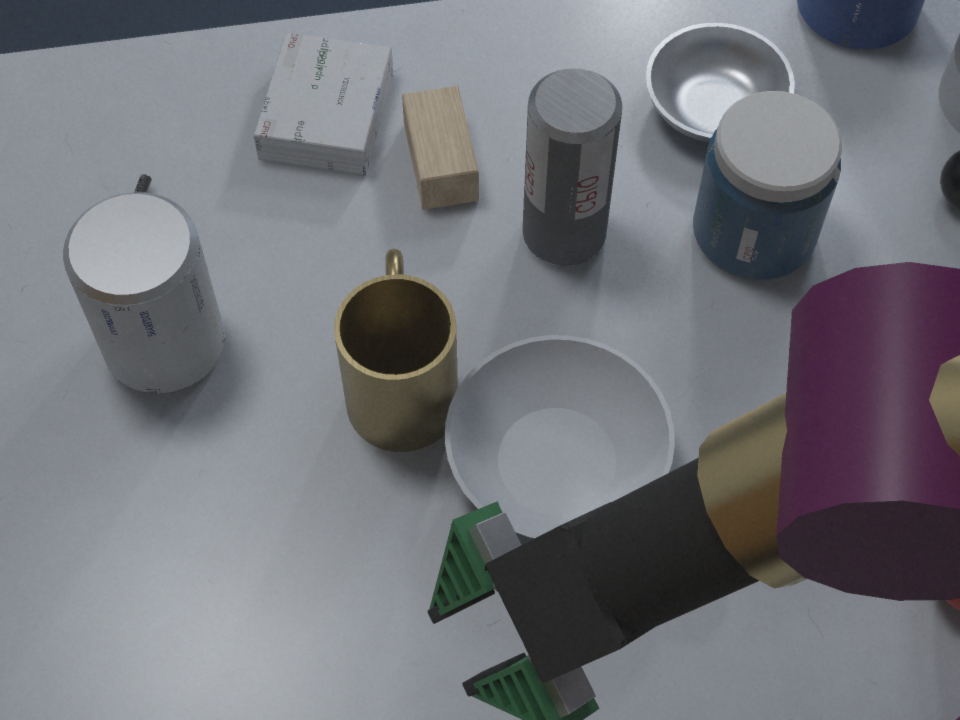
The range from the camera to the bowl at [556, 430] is 90.9 centimetres.
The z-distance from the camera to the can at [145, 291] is 83.1 centimetres.
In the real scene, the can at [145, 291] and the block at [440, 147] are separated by 23.2 centimetres, point to point.
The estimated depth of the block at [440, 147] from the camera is 97.3 centimetres.
